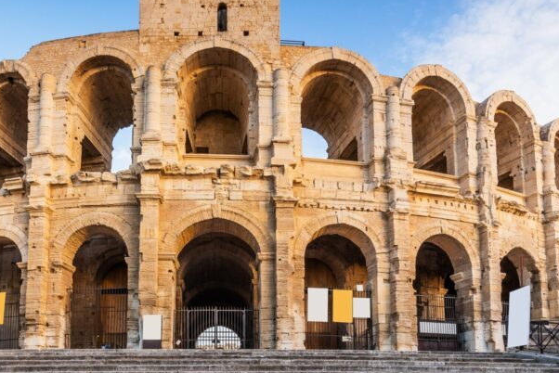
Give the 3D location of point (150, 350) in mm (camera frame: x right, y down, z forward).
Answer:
(-2749, 3507, 14669)

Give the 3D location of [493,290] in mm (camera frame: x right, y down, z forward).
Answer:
(6216, 3058, 21156)

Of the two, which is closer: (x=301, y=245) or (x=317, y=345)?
(x=301, y=245)

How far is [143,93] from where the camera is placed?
799 inches

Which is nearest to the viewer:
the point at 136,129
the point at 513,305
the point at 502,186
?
the point at 513,305

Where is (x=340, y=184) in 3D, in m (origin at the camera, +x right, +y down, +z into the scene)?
(1.75, -0.07, 20.58)

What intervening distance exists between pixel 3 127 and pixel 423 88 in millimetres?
14017

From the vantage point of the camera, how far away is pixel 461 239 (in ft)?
70.2

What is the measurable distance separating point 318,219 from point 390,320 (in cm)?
342

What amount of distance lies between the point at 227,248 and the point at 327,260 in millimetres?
3674

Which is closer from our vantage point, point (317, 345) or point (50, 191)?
point (50, 191)

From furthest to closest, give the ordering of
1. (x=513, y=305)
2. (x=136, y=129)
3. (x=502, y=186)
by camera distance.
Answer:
(x=502, y=186)
(x=136, y=129)
(x=513, y=305)

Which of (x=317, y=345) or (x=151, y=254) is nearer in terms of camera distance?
(x=151, y=254)

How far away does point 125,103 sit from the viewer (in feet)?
78.7

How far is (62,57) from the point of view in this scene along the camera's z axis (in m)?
21.0

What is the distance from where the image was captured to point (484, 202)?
2166 centimetres

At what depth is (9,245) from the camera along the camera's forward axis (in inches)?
859

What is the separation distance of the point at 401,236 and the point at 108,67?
10258mm

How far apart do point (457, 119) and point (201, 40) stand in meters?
8.57

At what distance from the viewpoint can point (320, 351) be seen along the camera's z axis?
14992 millimetres

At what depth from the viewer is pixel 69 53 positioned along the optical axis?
21045 mm

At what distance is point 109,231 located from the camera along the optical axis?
19998mm

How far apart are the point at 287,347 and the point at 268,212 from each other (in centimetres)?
375
